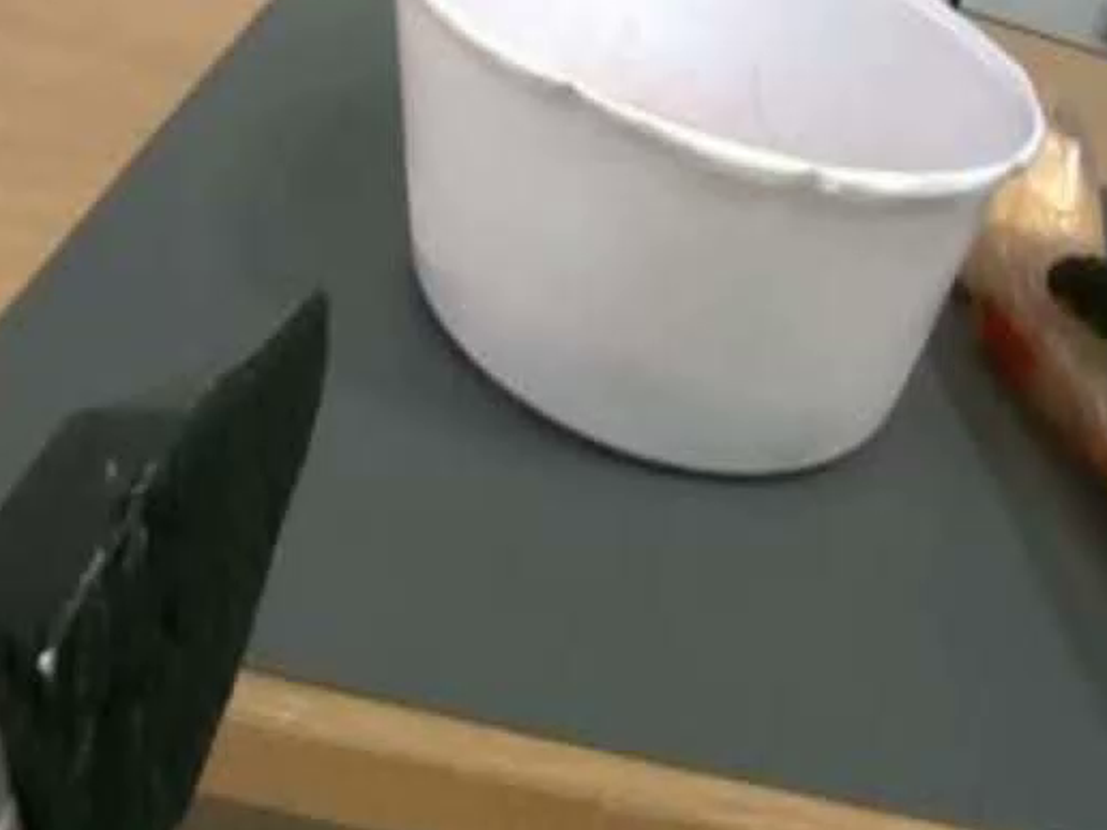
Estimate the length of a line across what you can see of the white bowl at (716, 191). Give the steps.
True span ≈ 17.8 cm
Opposite edges: (398, 18), (937, 312)
Span in pixels = √((937 − 398)² + (312 − 18)²) = 614 px
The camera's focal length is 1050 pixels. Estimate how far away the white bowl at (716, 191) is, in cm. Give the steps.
Depth = focal length × true span / span in pixels = 1050 × 17.8 / 614 = 30.4 cm
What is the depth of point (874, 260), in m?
0.29
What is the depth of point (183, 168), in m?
0.38
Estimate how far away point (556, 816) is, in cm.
24.7
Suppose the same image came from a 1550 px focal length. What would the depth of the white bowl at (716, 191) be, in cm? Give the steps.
Depth = focal length × true span / span in pixels = 1550 × 17.8 / 614 = 44.9 cm
